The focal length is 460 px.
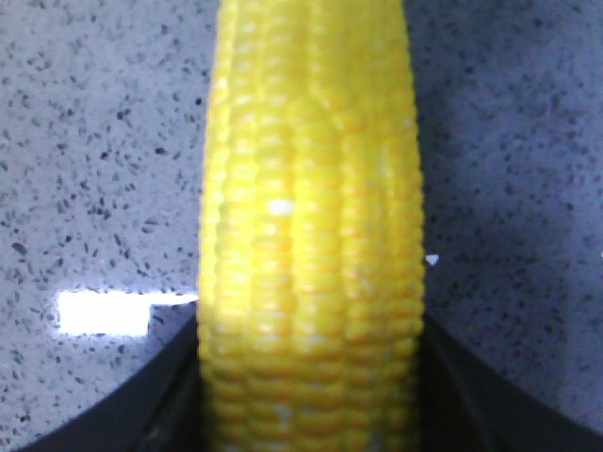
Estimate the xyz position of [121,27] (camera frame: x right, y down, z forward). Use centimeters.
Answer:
(-5.0, -5.3, 13.3)

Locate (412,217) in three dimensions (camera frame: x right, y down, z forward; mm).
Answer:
(21, 1, 87)

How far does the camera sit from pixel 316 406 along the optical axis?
0.249ft

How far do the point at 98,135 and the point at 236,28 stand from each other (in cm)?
6.7

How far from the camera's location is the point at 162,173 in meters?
0.134

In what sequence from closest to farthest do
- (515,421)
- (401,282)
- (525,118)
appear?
(515,421) < (401,282) < (525,118)

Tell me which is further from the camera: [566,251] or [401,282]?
[566,251]

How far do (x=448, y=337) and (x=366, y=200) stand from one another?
32 millimetres

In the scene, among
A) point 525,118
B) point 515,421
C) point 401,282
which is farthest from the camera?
point 525,118

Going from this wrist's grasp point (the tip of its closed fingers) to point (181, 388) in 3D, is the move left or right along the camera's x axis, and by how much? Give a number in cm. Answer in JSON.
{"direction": "left", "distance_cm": 2.3}

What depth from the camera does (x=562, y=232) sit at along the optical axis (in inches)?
5.05

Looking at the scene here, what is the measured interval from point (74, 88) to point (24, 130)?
0.063ft

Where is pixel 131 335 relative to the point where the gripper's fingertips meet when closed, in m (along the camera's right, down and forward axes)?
(-0.052, 0.003, 0.020)

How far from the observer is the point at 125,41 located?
13.3cm

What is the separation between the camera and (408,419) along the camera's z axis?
68 mm

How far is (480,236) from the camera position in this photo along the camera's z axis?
130 millimetres

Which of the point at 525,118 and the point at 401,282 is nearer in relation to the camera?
the point at 401,282

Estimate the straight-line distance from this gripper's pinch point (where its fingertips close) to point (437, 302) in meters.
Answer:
0.039

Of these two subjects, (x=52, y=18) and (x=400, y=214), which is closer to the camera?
(x=400, y=214)

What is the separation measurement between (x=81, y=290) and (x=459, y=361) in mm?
107

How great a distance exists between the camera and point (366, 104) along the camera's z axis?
3.27 inches

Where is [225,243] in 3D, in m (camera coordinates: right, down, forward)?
(-0.013, 0.005, 0.082)

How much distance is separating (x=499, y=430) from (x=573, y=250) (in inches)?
3.27

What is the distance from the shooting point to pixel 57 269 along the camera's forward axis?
0.449 ft

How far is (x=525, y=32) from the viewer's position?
0.419 feet

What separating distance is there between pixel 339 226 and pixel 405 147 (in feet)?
0.072

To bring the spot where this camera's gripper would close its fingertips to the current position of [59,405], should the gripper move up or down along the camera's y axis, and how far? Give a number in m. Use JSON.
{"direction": "down", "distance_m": 0.024}
